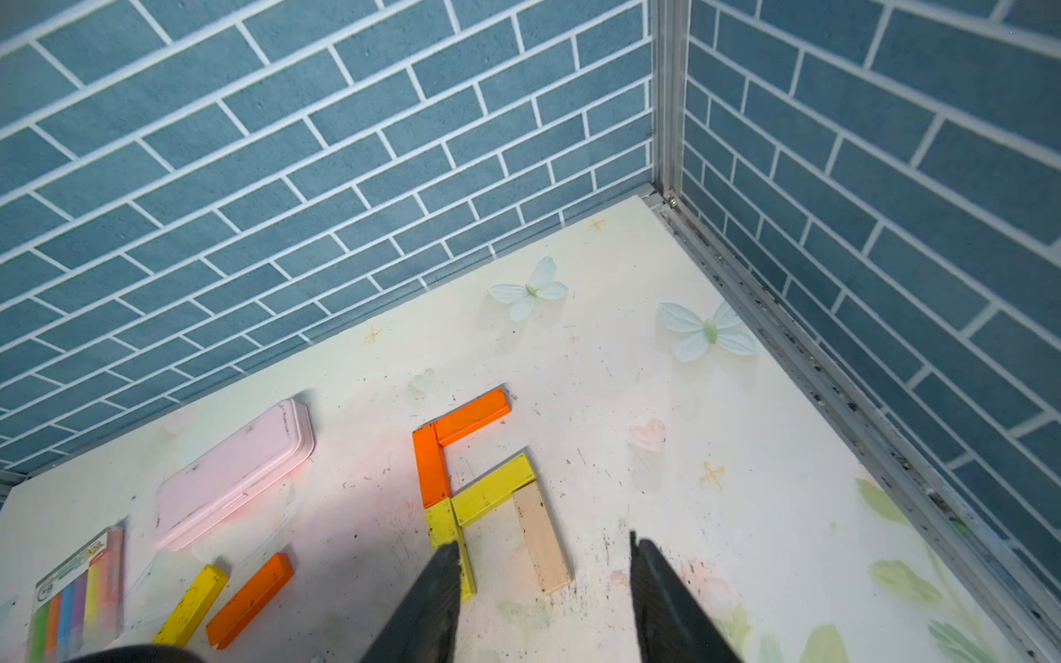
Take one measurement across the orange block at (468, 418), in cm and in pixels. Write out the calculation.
Physical span ≈ 9.1 cm
Edges: (437, 435), (506, 399)
Span in the image = √((506 - 437)² + (435 - 399)²) = 78 px
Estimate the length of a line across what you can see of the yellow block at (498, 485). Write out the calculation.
Physical span ≈ 9.0 cm
Edges: (455, 513), (530, 465)
Span in the image = √((530 - 455)² + (513 - 465)²) = 89 px
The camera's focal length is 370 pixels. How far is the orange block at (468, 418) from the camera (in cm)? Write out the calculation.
Distance from the camera = focal length · physical span / span in the image = 370 · 9.1 / 78 = 43.2 cm
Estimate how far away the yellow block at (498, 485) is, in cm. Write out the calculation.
Distance from the camera = focal length · physical span / span in the image = 370 · 9.0 / 89 = 37.4 cm
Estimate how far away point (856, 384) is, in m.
0.400
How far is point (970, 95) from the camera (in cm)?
22.3
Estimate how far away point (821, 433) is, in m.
0.351
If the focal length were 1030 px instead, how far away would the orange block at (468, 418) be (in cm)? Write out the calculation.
Distance from the camera = focal length · physical span / span in the image = 1030 · 9.1 / 78 = 120.2 cm
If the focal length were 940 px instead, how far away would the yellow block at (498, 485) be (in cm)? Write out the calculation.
Distance from the camera = focal length · physical span / span in the image = 940 · 9.0 / 89 = 95.1 cm
